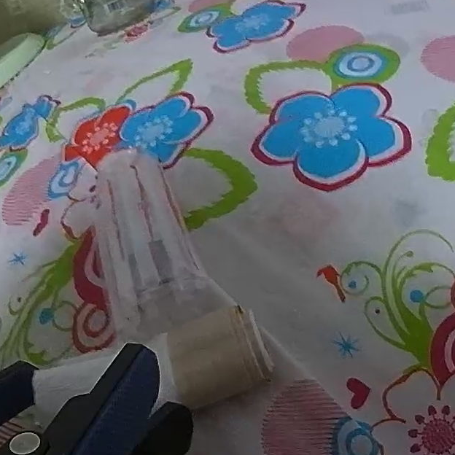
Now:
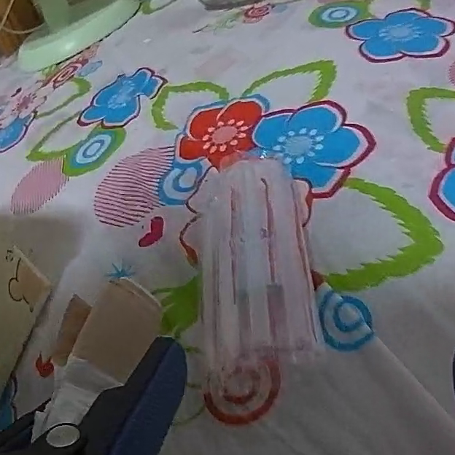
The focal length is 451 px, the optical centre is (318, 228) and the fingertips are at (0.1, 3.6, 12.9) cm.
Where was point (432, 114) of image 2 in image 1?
[265, 84]
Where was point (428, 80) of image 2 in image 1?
[267, 57]
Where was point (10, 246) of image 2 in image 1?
out of view
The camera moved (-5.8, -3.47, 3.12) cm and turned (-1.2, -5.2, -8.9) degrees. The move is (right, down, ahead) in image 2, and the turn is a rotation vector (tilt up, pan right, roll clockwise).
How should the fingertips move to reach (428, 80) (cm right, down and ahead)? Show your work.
Match in image 1: (267, 57)
Lens distortion: too large to triangulate
Depth by eye ≈ 26.5 cm
Right of the camera ≈ 6.8 cm
Down from the camera ≈ -9.3 cm
From the fingertips = (right, down, depth) − fingertips = (6.8, -9.3, 26.5) − (0.1, 3.6, 12.9) = (6.7, -12.9, 13.6) cm
Is that point where the fingertips would close? no
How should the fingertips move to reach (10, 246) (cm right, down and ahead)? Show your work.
Match in image 1: out of view, so can't triangulate
Depth by eye ≈ 17.2 cm
Right of the camera ≈ -14.2 cm
Down from the camera ≈ 0.8 cm
From the fingertips = (right, down, depth) − fingertips = (-14.2, 0.8, 17.2) − (0.1, 3.6, 12.9) = (-14.3, -2.8, 4.3) cm
Is that point where the fingertips would close? no
